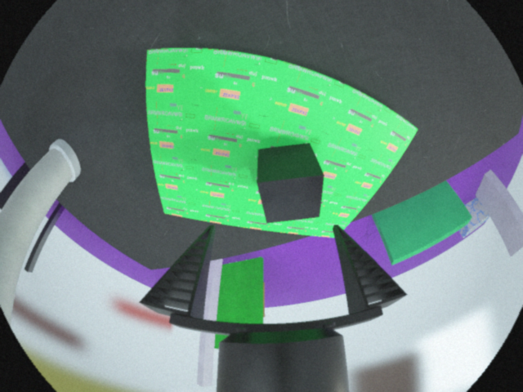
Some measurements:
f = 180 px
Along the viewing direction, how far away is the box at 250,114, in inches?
5.0 in
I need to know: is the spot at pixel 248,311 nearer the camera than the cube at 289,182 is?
no
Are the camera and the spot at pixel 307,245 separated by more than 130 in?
no
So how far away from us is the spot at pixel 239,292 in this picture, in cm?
158.6 cm
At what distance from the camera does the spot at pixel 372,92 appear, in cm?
14.1 cm
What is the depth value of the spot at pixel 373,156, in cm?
15.0 cm
